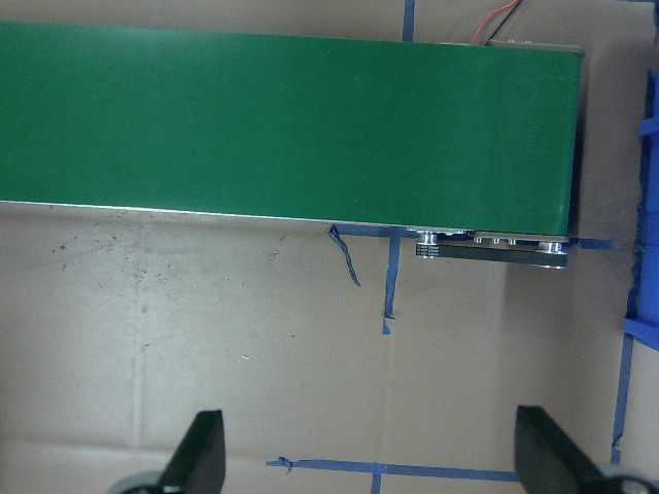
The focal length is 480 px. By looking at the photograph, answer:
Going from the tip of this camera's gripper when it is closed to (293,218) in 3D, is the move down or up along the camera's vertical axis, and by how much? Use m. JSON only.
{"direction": "up", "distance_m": 0.081}

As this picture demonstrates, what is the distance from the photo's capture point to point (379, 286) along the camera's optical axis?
47.4 centimetres

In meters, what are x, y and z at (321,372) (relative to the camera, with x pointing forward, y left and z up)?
(0.480, 0.014, -0.130)

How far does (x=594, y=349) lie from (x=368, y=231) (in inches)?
10.07

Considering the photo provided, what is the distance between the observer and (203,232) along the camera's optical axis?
47.4 cm

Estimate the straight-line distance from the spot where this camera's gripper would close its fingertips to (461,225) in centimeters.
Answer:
26.6

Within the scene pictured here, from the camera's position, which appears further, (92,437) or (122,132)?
(92,437)

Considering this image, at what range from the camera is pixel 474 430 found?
0.481 metres

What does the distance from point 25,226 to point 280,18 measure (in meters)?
0.328

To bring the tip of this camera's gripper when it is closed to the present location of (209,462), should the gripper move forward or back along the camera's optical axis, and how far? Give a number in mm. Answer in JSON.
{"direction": "back", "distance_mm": 31}

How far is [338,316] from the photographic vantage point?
1.565 feet

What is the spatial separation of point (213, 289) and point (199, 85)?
19.6cm

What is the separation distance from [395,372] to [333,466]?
0.117 m

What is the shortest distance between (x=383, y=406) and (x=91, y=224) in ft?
1.133

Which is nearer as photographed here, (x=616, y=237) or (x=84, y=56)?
(x=84, y=56)

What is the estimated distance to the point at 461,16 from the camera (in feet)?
1.499

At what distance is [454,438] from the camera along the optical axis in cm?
48.2

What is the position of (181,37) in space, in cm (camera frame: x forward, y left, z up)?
(39.3, 12.7, 17.1)

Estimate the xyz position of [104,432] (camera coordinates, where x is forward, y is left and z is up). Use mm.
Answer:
(487, 237, -194)

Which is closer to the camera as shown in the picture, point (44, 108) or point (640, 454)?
point (44, 108)

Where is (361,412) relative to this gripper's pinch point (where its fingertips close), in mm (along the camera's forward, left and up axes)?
(322, -16, -111)

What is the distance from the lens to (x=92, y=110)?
1.301ft

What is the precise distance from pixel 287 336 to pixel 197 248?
0.413 ft

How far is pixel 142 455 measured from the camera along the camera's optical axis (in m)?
0.488

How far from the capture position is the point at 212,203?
398 millimetres
